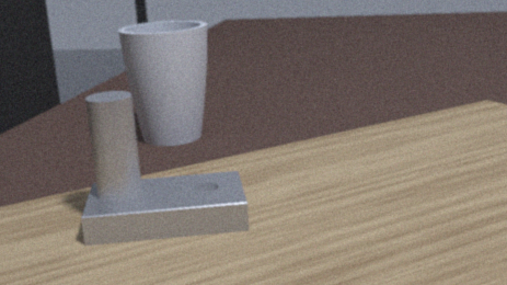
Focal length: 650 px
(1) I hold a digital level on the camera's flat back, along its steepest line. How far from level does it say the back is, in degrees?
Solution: 72 deg.
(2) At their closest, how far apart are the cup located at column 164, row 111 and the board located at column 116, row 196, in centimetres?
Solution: 9.7cm.
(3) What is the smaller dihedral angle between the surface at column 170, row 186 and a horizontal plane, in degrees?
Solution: 0 deg.
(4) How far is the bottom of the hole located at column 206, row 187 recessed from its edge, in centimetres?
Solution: 0.3cm.
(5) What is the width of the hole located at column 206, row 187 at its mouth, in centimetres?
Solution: 1.2cm.
